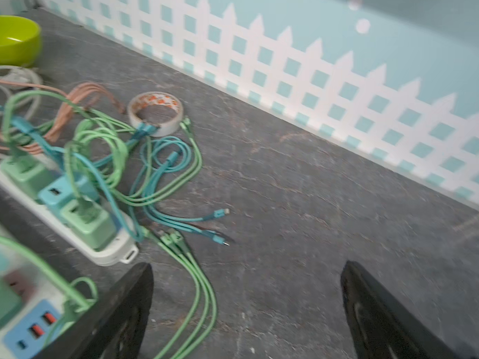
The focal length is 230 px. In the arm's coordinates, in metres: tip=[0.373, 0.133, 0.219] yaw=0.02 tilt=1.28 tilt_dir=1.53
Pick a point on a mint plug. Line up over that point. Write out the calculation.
Mint plug: pixel (85, 220)
Spot straight below the gripper: (208, 357)
Offset right in the picture ~ -0.133 m
Offset up in the picture ~ 0.081 m
Picture right, in the arm's axes = (cos(yaw), sin(yaw)) = (cos(0.02), sin(0.02)) = (1.000, 0.020)
Picture up, in the arm's axes = (-sin(yaw), cos(yaw)) = (-0.020, 1.000)
Move = offset right * picture right + offset up * picture up = -0.133 * (1.000, 0.020) + 0.081 * (-0.020, 1.000) = (-0.135, 0.078) m
New position = tip + move = (0.373, 0.133) + (-0.135, 0.078) = (0.238, 0.211) m
Distance to move = sqrt((-0.135)**2 + 0.078**2) = 0.156 m
Lined up already (within 0.02 m)? 0.156 >= 0.02, so no
